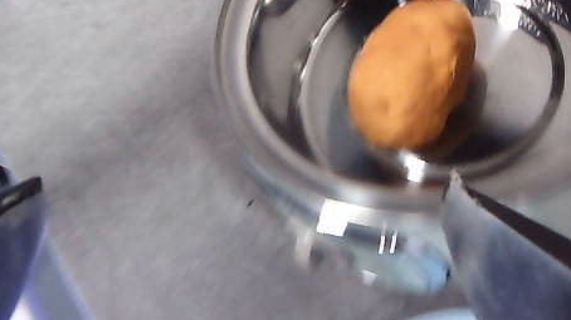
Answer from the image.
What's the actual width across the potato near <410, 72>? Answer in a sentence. The span of the potato near <410, 72> from edge to edge is 2.4 inches.
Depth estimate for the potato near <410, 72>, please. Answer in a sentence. Measured from the camera, the potato near <410, 72> is 12.2 inches away.
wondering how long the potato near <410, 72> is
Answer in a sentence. The length of the potato near <410, 72> is about 3.7 inches.
